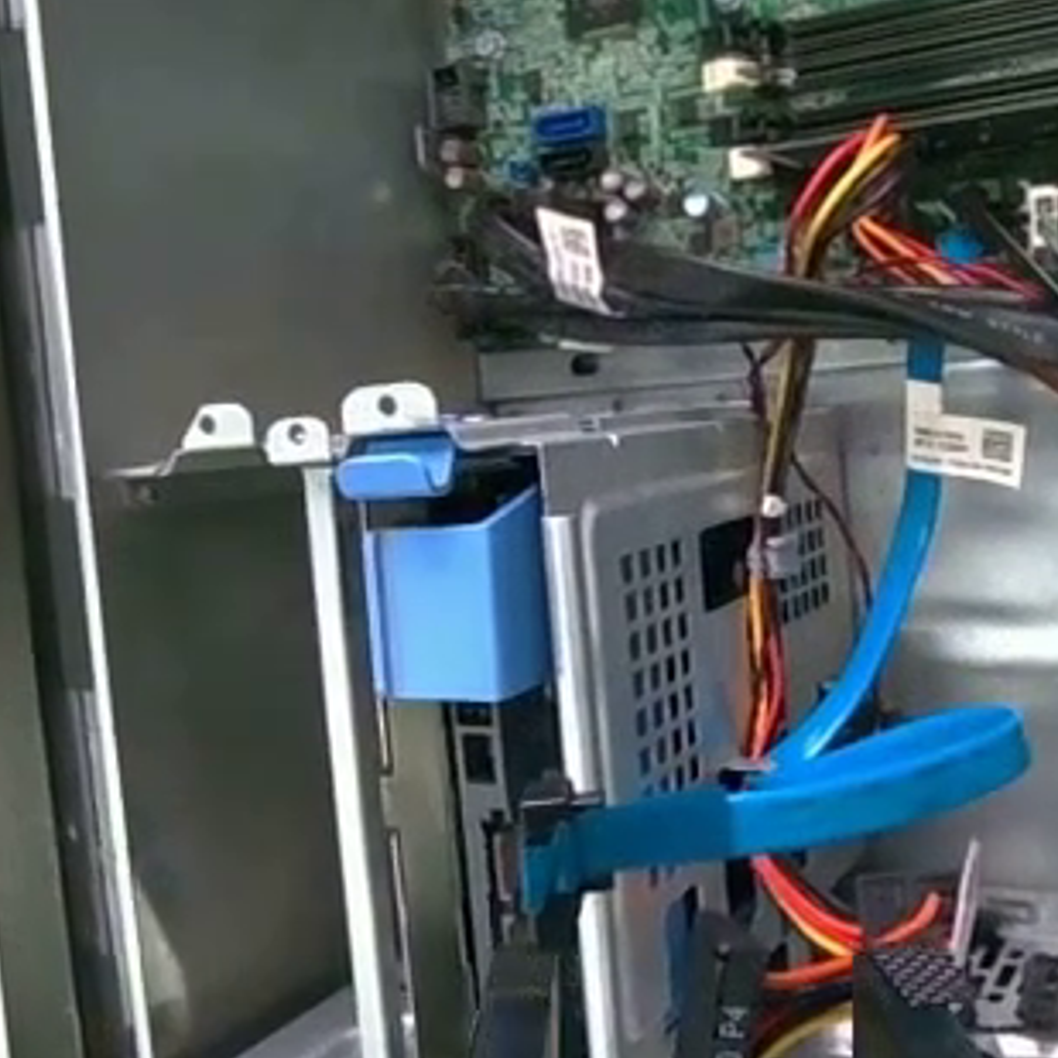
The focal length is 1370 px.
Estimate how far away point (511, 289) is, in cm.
28.9
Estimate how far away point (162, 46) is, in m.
0.252
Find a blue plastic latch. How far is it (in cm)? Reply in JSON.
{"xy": [453, 590], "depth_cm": 20.2}
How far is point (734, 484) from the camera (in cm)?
26.7
